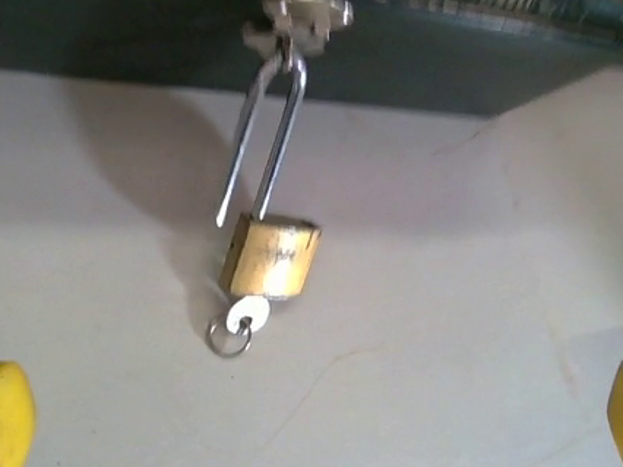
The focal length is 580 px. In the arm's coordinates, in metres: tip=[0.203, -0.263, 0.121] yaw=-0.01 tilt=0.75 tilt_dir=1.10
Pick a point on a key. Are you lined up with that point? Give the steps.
Key: pixel (240, 324)
Where the gripper would land, going straight down: (197, 344)
Error right in the picture ≈ 0.015 m
Error up in the picture ≈ 0.007 m
Picture right, in the arm's axes = (cos(yaw), sin(yaw)) = (cos(-0.01), sin(-0.01)) = (1.000, -0.010)
Picture up, in the arm's axes = (-sin(yaw), cos(yaw)) = (0.010, 1.000)
Move = error right * picture right + error up * picture up = 0.015 * (1.000, -0.010) + 0.007 * (0.010, 1.000) = (0.015, 0.007) m
Goal = tip + move = (0.203, -0.263) + (0.015, 0.007) = (0.218, -0.256) m
Distance to move = sqrt(0.015^2 + 0.007^2) = 0.017 m
Lined up (within 0.02 m)? 0.017 < 0.02, so yes
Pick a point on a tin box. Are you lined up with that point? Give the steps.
Tin box: pixel (62, 2)
Where the gripper would land, going straight down: (197, 344)
Error right in the picture ≈ -0.047 m
Error up in the picture ≈ 0.088 m
Picture right, in the arm's axes = (cos(yaw), sin(yaw)) = (cos(-0.01), sin(-0.01)) = (1.000, -0.010)
Picture up, in the arm's axes = (-sin(yaw), cos(yaw)) = (0.010, 1.000)
Move = error right * picture right + error up * picture up = -0.047 * (1.000, -0.010) + 0.088 * (0.010, 1.000) = (-0.046, 0.088) m
Goal = tip + move = (0.203, -0.263) + (-0.046, 0.088) = (0.157, -0.175) m
Distance to move = sqrt((-0.046)^2 + 0.088^2) = 0.099 m
Lined up (within 0.02 m)? 0.099 >= 0.02, so no
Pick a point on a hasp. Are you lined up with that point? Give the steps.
Hasp: pixel (299, 9)
Where the gripper would land, going straight down: (197, 344)
Error right in the picture ≈ 0.008 m
Error up in the picture ≈ 0.085 m
Picture right, in the arm's axes = (cos(yaw), sin(yaw)) = (cos(-0.01), sin(-0.01)) = (1.000, -0.010)
Picture up, in the arm's axes = (-sin(yaw), cos(yaw)) = (0.010, 1.000)
Move = error right * picture right + error up * picture up = 0.008 * (1.000, -0.010) + 0.085 * (0.010, 1.000) = (0.009, 0.085) m
Goal = tip + move = (0.203, -0.263) + (0.009, 0.085) = (0.212, -0.178) m
Distance to move = sqrt(0.009^2 + 0.085^2) = 0.085 m
Lined up (within 0.02 m)? 0.085 >= 0.02, so no
